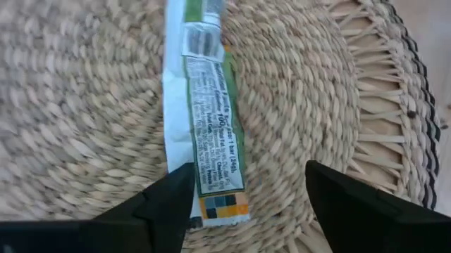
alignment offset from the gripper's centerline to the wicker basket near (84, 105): Left 4in and up 1in.
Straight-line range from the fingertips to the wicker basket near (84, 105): 4in.
